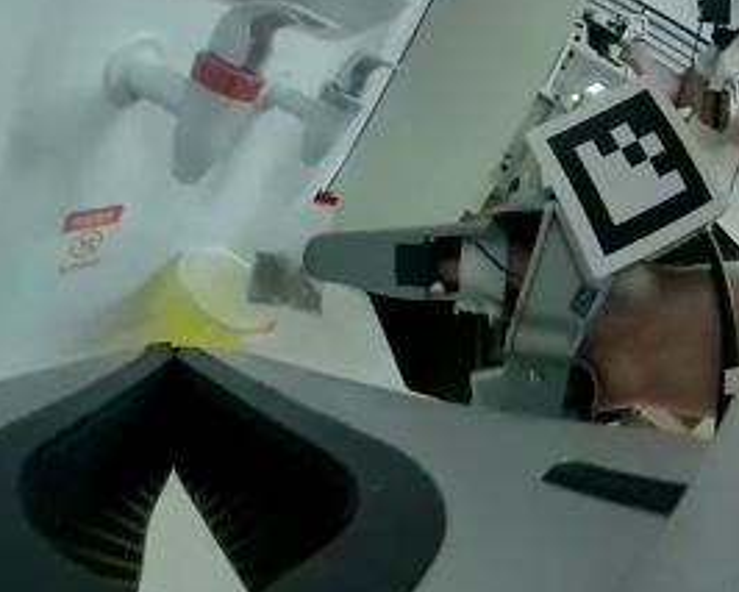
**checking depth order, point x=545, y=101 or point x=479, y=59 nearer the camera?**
I'd say point x=479, y=59.

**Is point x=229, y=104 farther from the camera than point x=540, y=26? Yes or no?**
no

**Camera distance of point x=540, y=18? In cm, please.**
116.4 cm or so.

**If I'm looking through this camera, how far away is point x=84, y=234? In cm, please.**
Depth: 16.7 cm.

